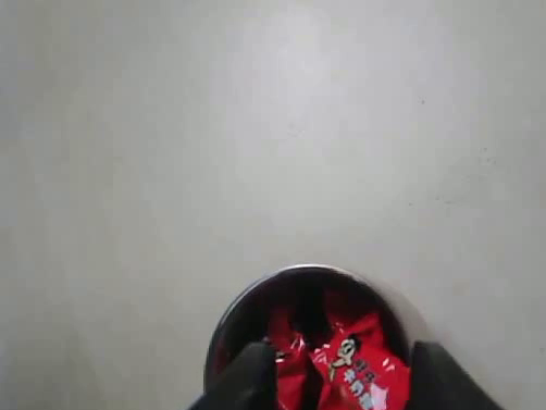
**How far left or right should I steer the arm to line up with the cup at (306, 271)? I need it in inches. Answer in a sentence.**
The left/right displacement of the cup at (306, 271) relative to the tool tip is 0.5 inches to the left.

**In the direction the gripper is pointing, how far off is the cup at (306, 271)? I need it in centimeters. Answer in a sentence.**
Depth-wise, along the approach, the cup at (306, 271) lies in front of the fingers by 5.7 centimeters.

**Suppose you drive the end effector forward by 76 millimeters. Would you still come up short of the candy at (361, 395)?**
no

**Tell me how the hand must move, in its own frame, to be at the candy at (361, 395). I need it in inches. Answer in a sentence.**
In the end effector's frame, the offset from the fingertips to the candy at (361, 395) is 0.2 inches to the right, 1.3 inches down and 1.5 inches forward.

